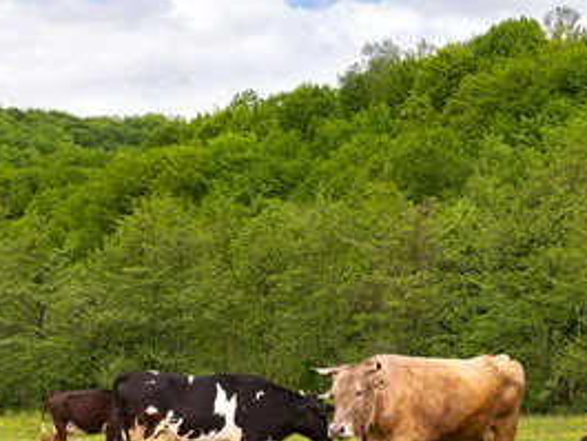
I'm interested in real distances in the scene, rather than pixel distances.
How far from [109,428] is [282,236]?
1859 inches

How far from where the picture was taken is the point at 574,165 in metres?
65.4

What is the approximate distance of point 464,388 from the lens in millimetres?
14400

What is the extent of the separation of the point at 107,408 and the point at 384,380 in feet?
75.4

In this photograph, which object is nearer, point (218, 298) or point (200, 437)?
point (200, 437)

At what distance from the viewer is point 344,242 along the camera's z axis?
218ft

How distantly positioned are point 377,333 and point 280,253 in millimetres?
9957

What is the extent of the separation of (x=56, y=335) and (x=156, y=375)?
49316 millimetres

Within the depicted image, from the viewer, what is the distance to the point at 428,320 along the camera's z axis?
193ft

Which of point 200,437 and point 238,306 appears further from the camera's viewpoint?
point 238,306

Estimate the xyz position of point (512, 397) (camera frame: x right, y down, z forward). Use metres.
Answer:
(3.40, 2.76, 14.81)

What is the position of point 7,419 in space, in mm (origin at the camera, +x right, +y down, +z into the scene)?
(-13599, 9650, 49063)

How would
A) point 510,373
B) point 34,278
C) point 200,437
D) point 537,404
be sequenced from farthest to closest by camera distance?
point 34,278 → point 537,404 → point 200,437 → point 510,373

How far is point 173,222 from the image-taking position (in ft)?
239

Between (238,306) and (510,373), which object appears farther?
(238,306)

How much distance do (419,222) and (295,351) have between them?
11719mm

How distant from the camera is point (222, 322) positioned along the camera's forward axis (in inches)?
2522

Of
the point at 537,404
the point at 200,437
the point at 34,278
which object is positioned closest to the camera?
the point at 200,437

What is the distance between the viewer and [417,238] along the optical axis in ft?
194

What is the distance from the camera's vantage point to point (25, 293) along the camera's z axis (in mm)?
68531

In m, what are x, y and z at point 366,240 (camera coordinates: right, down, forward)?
(4.88, 1.34, 65.11)

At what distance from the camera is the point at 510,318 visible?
55.2 meters

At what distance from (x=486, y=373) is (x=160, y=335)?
52.5 m
